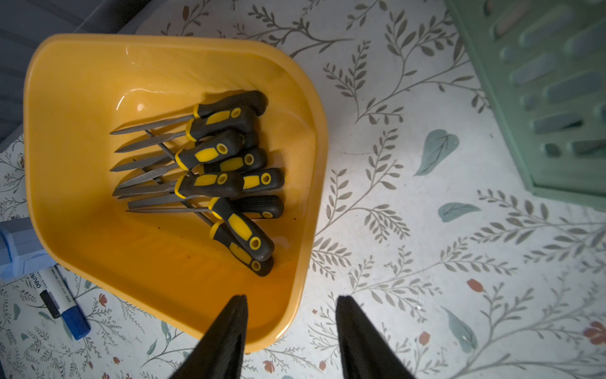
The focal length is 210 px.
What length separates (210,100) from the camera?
0.624 ft

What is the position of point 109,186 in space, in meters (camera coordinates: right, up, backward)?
(-0.198, -0.001, -0.228)

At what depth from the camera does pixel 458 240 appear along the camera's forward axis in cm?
14.3

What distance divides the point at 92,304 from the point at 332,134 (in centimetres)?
36.8

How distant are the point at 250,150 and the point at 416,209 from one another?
129 millimetres

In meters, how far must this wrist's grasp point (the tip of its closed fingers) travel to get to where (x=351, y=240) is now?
0.085

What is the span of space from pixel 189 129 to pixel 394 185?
0.169 meters

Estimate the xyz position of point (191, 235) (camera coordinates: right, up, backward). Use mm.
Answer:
(-100, -45, -207)

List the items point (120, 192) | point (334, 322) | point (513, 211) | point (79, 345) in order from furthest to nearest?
1. point (79, 345)
2. point (120, 192)
3. point (334, 322)
4. point (513, 211)

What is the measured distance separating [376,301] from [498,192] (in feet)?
0.354

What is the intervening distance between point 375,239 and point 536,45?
0.123 metres

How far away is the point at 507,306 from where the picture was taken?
0.138m

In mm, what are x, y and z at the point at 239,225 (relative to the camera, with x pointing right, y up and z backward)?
(-39, -27, -155)

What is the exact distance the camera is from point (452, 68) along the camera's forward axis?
0.135 metres

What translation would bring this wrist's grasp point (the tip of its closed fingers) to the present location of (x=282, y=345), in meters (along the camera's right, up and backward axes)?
(-0.011, -0.086, -0.099)

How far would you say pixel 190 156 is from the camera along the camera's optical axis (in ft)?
0.558

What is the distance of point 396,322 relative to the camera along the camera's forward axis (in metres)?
0.160

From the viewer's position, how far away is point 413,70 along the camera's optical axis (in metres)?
0.143

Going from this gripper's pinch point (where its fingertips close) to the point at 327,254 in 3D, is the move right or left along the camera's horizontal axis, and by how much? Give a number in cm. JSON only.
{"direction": "right", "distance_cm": 2.7}

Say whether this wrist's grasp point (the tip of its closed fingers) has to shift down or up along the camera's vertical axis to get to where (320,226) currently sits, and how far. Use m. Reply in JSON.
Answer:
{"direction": "up", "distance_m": 0.020}

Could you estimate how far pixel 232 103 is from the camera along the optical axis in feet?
0.566

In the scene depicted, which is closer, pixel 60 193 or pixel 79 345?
pixel 60 193

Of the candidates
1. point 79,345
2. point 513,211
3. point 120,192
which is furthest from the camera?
point 79,345

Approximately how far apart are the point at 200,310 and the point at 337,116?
16.4 cm

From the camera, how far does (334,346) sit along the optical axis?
7.00 inches

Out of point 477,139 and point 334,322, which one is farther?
point 334,322

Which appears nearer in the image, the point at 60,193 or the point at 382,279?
the point at 382,279
